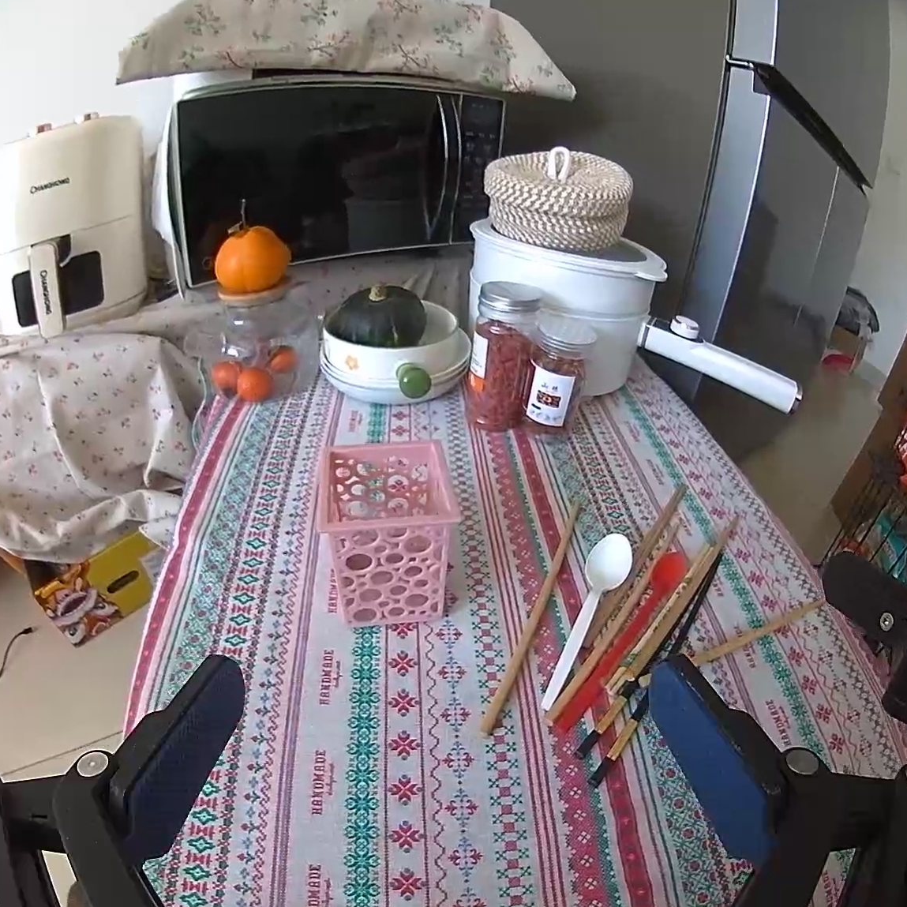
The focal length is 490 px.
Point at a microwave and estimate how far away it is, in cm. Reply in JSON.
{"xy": [352, 163], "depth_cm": 48.2}
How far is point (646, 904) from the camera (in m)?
0.190
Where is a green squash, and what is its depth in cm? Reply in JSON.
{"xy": [378, 316], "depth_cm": 47.2}
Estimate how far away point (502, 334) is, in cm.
42.9
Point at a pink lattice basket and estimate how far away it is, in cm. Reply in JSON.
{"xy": [387, 555], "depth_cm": 28.0}
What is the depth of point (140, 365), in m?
0.483
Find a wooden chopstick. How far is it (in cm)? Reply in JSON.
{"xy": [567, 534], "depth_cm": 39.9}
